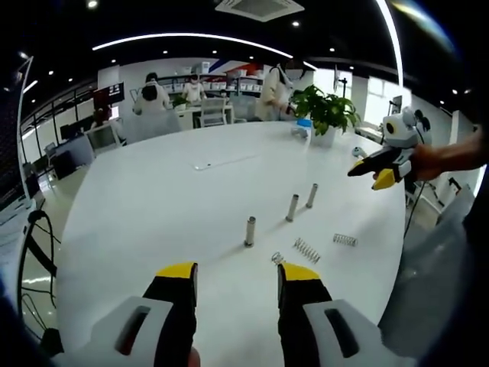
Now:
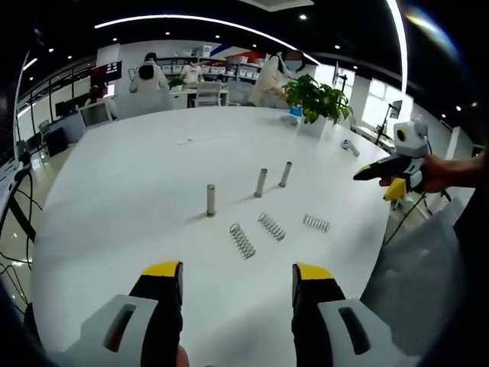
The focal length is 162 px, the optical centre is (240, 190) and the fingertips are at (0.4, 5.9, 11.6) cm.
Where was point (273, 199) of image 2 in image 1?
[304, 222]
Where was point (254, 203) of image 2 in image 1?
[287, 228]
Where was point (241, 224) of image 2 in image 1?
[281, 251]
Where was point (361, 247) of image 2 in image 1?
[383, 255]
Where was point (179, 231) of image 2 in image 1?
[220, 264]
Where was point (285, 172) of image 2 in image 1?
[311, 194]
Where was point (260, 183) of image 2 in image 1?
[292, 209]
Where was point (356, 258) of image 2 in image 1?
[381, 267]
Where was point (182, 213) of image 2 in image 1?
[216, 245]
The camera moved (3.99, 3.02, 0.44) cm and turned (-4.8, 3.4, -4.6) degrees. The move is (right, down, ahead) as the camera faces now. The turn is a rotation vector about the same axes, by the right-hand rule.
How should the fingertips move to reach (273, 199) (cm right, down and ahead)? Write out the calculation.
Same point in image 1: (304, 222)
Lens distortion: too large to triangulate
Estimated depth: about 31.1 cm
Right of the camera: about 6.6 cm
Down from the camera: about 1.9 cm
Offset = (right, down, depth) - fingertips = (6.6, 1.9, 31.1) - (0.4, 5.9, 11.6) = (6.2, -4.0, 19.5) cm
Is that point where the fingertips would close? no
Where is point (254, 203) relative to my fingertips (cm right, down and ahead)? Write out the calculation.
Same point in image 1: (287, 228)
Lens distortion: too large to triangulate
Estimated depth: about 29.6 cm
Right of the camera = (x - centre x) * depth / focal length = (254 - 240) * 29.6 / 162 = 2.6 cm
Down from the camera = (y - centre y) * depth / focal length = (203 - 190) * 29.6 / 162 = 2.4 cm
Offset = (right, down, depth) - fingertips = (2.6, 2.4, 29.6) - (0.4, 5.9, 11.6) = (2.2, -3.5, 18.0) cm
Is that point where the fingertips would close? no
